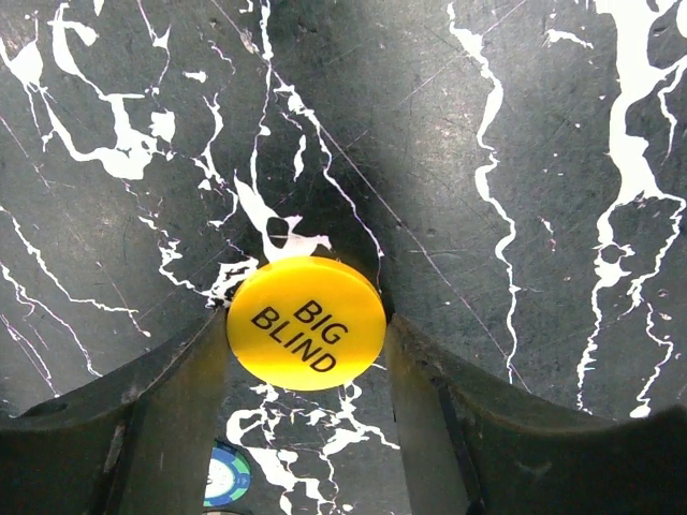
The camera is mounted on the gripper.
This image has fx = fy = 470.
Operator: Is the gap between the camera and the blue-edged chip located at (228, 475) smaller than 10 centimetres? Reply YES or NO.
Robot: NO.
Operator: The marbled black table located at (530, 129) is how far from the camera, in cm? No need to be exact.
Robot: 12 centimetres.
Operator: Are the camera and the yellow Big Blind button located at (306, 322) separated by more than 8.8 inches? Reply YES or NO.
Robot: NO.
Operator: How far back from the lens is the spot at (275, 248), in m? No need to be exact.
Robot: 0.14 metres.
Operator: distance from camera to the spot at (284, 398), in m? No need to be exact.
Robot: 0.17 metres.
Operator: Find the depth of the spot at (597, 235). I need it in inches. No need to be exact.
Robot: 6 inches.
